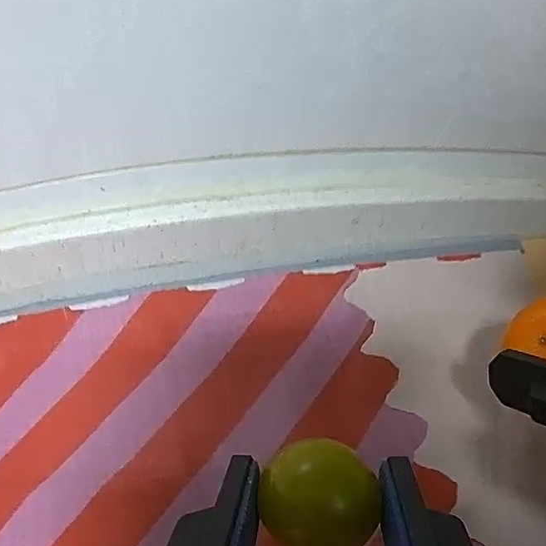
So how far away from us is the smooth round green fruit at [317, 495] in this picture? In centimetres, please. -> 10.4cm
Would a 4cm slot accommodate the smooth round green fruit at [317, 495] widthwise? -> Yes
